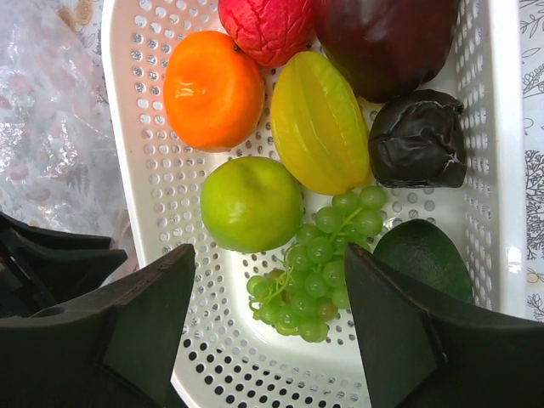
| the white basket near [136, 195] left-right relation to gripper | Left. |
| the white basket near [136, 195] approach depth from the jaw tips | 8.6 cm. |
